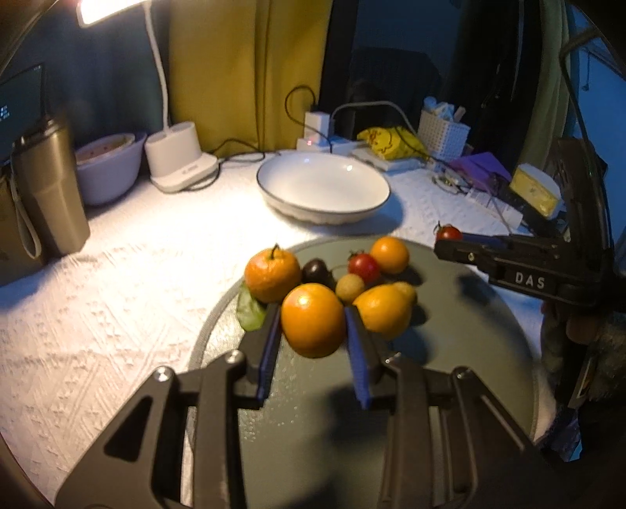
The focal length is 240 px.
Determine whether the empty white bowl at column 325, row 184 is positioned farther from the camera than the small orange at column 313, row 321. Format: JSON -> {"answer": true}
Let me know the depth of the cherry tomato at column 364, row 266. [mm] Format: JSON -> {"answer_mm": 197}
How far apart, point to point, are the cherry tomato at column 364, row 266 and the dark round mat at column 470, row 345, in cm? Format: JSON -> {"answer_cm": 12.4}
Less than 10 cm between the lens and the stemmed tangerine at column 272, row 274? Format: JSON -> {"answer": false}
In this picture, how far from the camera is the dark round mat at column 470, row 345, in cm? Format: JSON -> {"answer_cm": 16.9}
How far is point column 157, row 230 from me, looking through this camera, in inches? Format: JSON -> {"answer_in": 9.3}
